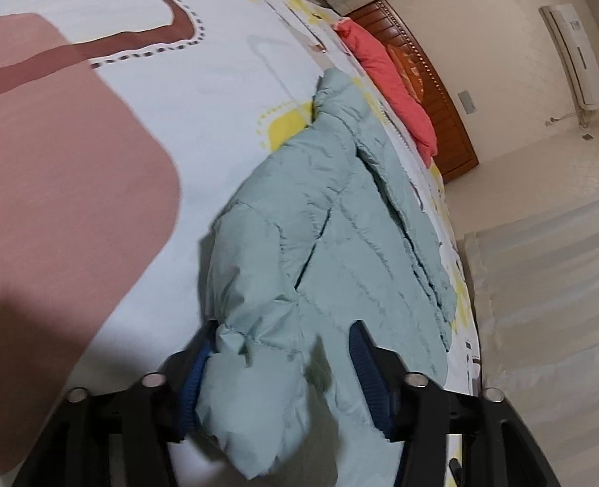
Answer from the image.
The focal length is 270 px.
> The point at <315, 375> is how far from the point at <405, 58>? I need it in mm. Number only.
1605
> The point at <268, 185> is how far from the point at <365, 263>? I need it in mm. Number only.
117
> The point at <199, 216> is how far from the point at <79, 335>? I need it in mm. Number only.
81
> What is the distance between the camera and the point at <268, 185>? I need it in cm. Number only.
15.3
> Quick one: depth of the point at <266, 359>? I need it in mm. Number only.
105
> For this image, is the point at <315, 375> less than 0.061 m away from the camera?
No
